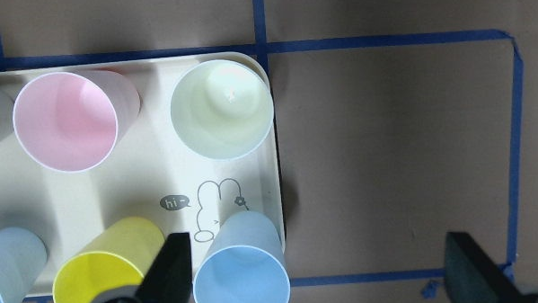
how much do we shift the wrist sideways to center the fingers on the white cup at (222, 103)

Something like 72 millimetres to the left.

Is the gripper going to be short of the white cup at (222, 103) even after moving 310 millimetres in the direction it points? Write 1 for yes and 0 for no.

0

